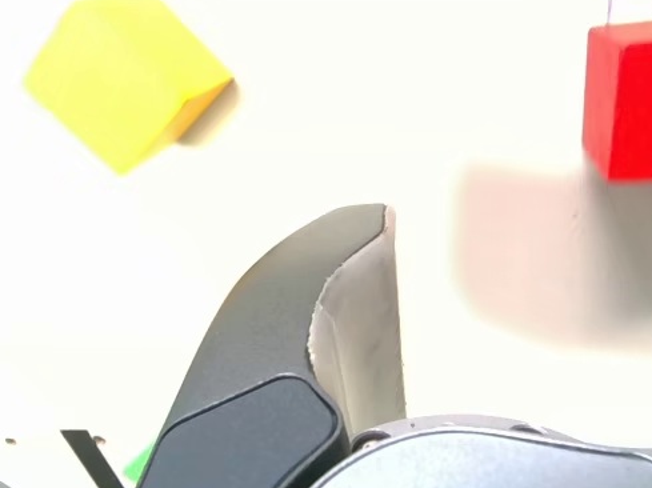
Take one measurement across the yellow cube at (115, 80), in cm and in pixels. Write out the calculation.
Actual size ≈ 5.2 cm
Edge pixels: (71, 128), (176, 17)
Size in the image = √((176 − 71)² + (128 − 17)²) = 153 px
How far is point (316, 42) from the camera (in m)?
0.18
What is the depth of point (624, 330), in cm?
22.6
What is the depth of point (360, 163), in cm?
20.3
